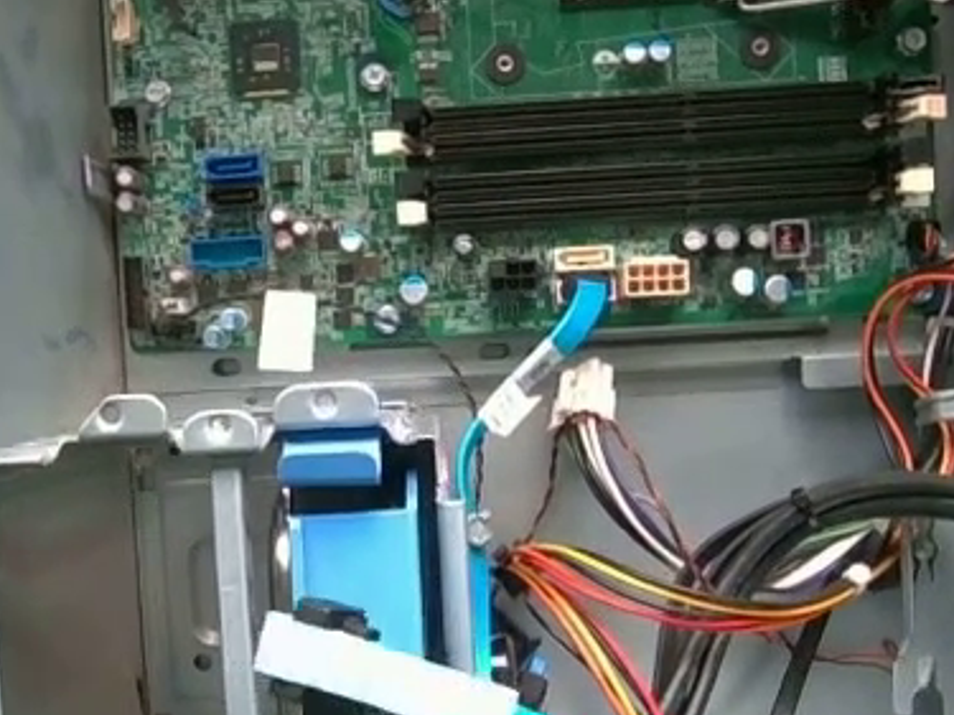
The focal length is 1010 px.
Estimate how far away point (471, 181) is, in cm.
30.3
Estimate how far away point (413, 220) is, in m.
0.288
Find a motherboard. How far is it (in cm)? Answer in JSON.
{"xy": [443, 69], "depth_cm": 30.8}
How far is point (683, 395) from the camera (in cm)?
32.2
